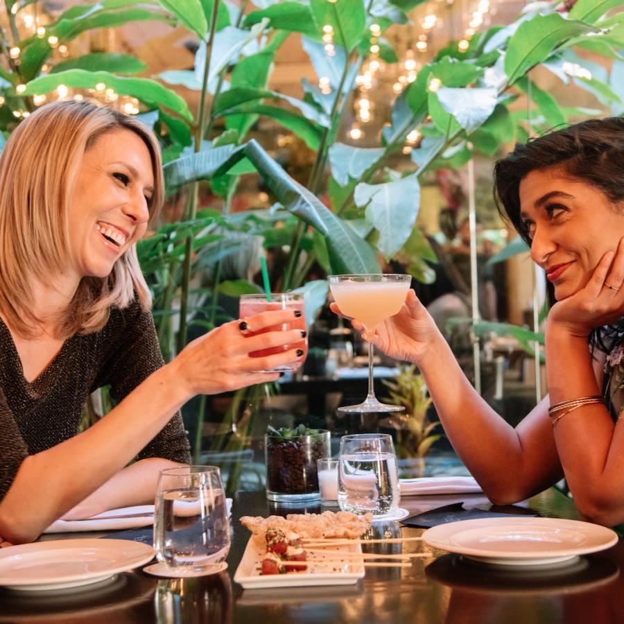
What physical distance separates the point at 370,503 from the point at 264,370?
13.5 inches

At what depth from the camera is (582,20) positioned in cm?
305

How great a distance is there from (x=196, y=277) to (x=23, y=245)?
1295mm

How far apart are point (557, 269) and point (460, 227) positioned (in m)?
1.71

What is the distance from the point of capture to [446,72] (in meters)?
2.98

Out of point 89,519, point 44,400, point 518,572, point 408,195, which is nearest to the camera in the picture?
point 518,572

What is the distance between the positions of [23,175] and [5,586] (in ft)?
3.92

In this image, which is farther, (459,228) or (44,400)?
(459,228)

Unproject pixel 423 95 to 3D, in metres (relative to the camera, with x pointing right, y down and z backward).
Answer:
(0.42, -0.81, -3.16)

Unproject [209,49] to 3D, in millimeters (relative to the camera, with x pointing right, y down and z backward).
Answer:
(-363, -932, -3004)

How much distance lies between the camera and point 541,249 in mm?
1888

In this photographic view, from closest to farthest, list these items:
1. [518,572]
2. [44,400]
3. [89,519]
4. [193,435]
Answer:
1. [518,572]
2. [89,519]
3. [44,400]
4. [193,435]

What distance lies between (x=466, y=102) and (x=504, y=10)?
1134 mm

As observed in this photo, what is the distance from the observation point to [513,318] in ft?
11.9

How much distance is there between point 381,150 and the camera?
3176 millimetres

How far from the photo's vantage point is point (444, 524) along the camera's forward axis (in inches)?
55.9

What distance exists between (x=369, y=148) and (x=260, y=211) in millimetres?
528

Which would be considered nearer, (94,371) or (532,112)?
(94,371)

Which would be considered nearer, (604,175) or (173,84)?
(604,175)

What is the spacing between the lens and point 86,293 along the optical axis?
2229mm

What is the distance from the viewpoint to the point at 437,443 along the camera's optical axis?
11.1ft

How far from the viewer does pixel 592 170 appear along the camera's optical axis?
1.85 meters

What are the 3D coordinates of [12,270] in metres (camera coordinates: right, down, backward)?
(-0.74, -0.10, -2.09)
